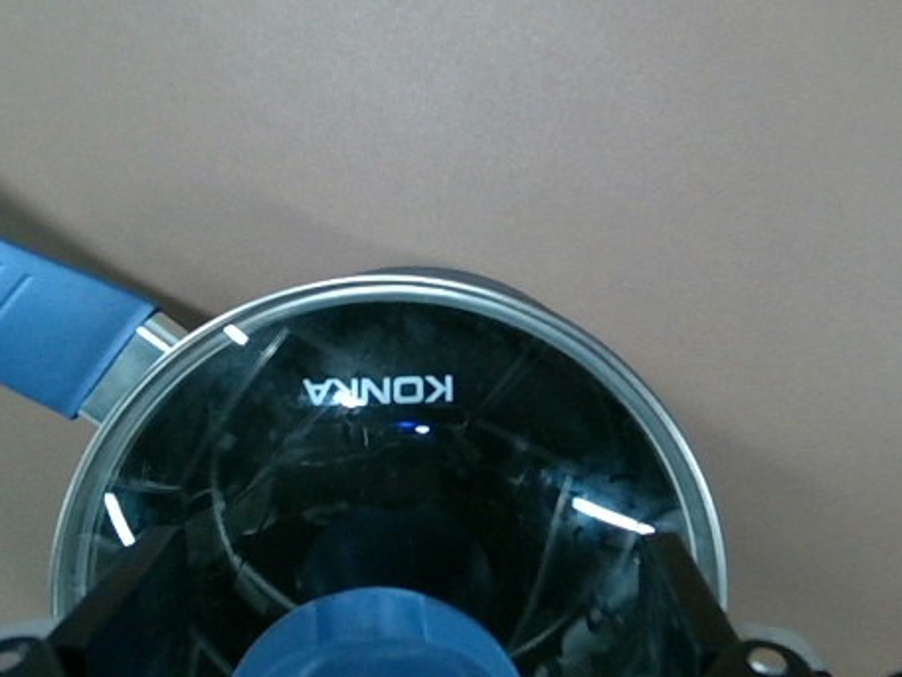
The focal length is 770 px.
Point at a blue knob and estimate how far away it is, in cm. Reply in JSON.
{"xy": [372, 664], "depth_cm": 14.8}
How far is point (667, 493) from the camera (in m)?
0.191
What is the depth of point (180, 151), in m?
0.270
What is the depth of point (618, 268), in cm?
27.6
